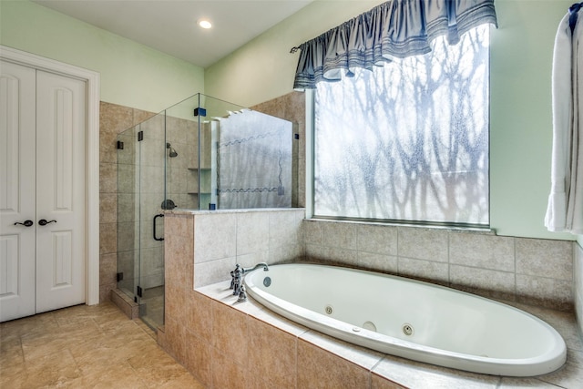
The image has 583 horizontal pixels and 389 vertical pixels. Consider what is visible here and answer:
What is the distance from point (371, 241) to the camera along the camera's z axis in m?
2.04

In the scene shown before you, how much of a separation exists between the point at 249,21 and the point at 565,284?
9.92 feet

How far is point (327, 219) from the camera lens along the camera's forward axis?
243 cm

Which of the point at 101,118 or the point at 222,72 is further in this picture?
the point at 222,72

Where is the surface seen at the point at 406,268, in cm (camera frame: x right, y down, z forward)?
(77, 49, 186)

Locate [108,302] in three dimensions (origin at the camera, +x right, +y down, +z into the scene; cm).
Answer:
(-181, 108, 277)

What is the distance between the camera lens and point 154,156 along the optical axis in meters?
2.47

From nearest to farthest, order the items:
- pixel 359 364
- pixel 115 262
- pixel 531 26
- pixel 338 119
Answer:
pixel 359 364, pixel 531 26, pixel 338 119, pixel 115 262

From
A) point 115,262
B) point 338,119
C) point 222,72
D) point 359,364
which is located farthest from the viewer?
point 222,72

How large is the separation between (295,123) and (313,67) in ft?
1.60

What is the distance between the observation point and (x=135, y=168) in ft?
8.89

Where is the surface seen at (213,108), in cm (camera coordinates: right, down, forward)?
(-56, -61, 199)

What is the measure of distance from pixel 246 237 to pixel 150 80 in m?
2.32

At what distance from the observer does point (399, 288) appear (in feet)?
5.70

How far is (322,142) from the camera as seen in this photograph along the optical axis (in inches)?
98.8

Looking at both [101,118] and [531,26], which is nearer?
[531,26]

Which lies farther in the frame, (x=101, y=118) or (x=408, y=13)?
(x=101, y=118)

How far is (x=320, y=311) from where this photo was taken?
2.00 metres

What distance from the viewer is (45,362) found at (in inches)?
70.2

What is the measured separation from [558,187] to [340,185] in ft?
5.05

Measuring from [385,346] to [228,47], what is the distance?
3249 millimetres

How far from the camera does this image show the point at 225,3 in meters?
2.42

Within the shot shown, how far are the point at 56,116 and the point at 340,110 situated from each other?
2564 mm
